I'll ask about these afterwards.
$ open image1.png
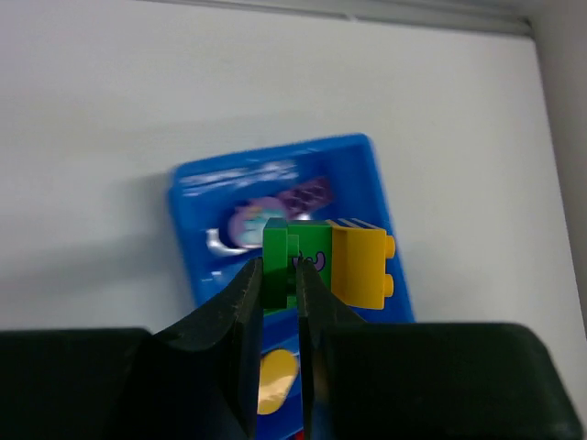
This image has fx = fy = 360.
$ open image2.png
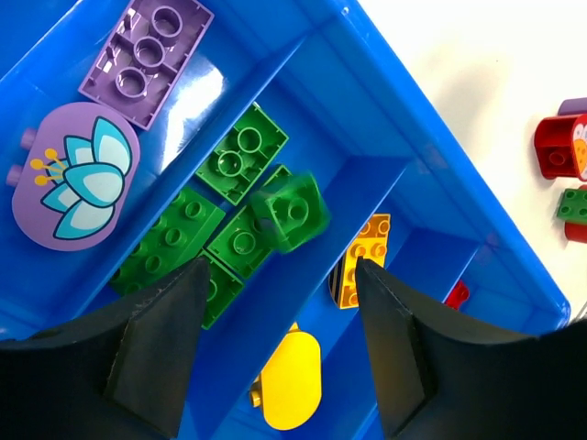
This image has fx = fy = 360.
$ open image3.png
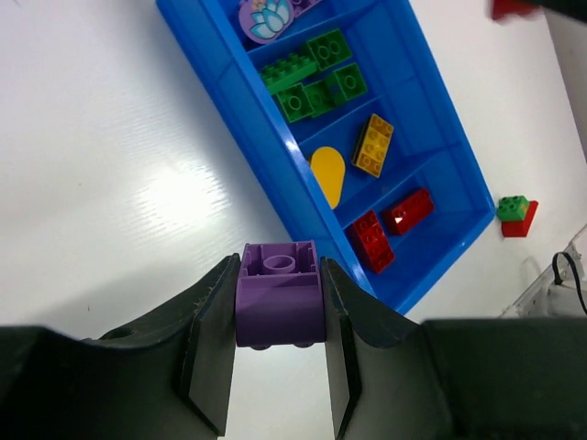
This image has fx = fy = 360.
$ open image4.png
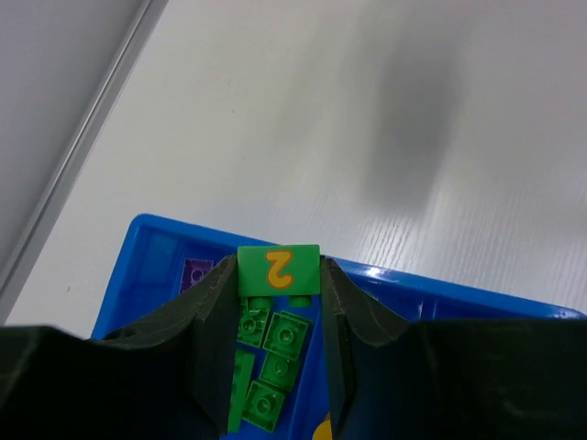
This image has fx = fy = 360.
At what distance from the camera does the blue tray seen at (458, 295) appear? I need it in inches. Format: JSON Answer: {"estimate_in": 9.5}
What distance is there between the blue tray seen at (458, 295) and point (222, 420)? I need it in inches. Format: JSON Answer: {"estimate_in": 7.4}
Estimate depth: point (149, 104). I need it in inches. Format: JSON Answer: {"estimate_in": 17.4}
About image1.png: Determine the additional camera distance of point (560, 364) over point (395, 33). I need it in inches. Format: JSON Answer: {"estimate_in": 4.0}
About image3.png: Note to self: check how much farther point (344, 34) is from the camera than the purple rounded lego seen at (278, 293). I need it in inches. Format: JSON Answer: {"estimate_in": 10.5}
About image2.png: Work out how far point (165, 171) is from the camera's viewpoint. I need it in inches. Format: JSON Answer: {"estimate_in": 7.4}
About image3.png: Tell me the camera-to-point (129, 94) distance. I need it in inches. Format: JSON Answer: {"estimate_in": 11.5}
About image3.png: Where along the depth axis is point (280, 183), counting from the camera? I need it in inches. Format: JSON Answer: {"estimate_in": 12.3}
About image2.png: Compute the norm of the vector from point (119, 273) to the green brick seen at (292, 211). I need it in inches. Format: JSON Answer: {"estimate_in": 3.6}
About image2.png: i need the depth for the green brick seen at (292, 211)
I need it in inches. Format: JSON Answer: {"estimate_in": 7.6}
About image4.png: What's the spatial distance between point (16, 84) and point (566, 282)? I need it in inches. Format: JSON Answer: {"estimate_in": 23.0}
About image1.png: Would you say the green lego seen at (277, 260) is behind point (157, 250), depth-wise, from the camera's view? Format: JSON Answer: {"estimate": false}
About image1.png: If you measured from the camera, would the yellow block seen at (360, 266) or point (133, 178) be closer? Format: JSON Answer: {"estimate": "yellow block seen at (360, 266)"}
